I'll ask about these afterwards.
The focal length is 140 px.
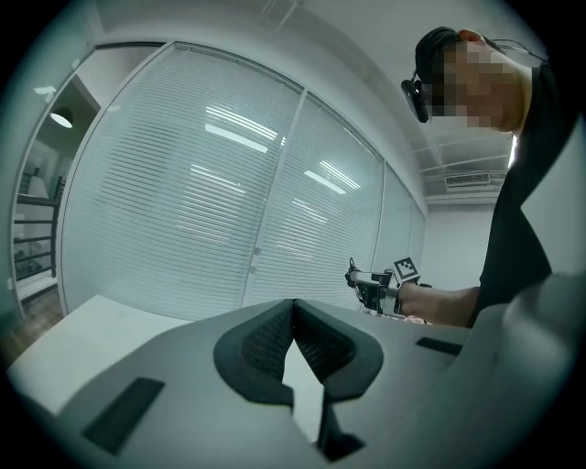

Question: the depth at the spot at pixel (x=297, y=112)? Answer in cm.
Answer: about 81.1 centimetres

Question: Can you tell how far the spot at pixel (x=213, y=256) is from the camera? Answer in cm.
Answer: about 64.0 centimetres

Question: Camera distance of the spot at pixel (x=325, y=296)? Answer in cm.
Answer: about 103.7 centimetres

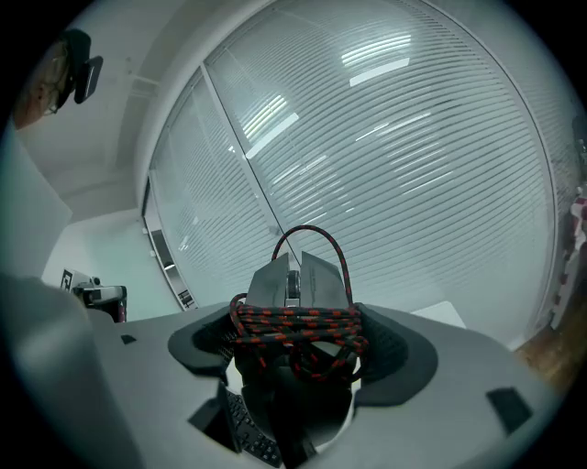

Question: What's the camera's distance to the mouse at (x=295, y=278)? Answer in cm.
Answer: about 11.3 centimetres

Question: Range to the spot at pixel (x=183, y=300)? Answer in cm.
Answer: about 177.2 centimetres

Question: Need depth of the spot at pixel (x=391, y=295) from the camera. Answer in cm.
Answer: about 38.9 centimetres

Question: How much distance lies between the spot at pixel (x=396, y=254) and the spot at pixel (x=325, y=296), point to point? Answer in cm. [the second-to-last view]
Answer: about 144.4 centimetres

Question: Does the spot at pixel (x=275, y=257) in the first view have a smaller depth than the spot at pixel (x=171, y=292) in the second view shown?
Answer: yes

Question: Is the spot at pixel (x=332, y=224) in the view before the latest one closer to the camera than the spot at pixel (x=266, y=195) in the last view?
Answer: no

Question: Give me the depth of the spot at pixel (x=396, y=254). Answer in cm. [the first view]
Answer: about 173.2 centimetres

